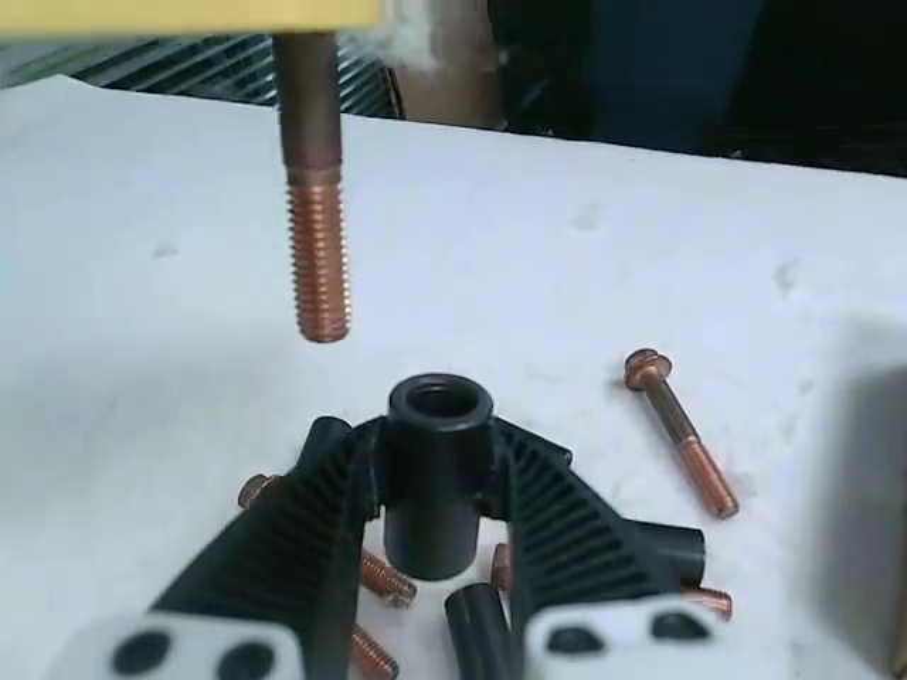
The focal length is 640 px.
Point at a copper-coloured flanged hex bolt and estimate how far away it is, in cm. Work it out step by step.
Position in the image: (646, 367)
Edges: (635, 353), (738, 509)
Size in pixels = √((738 − 635)² + (509 − 353)²) = 187 px
Actual size ≈ 6.8 cm
Depth = focal length × actual size ÷ size in pixels = 640 × 6.8 ÷ 187 = 23.3 cm
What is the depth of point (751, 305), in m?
0.296
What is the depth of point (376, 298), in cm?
32.8
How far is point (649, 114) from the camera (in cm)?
45.1
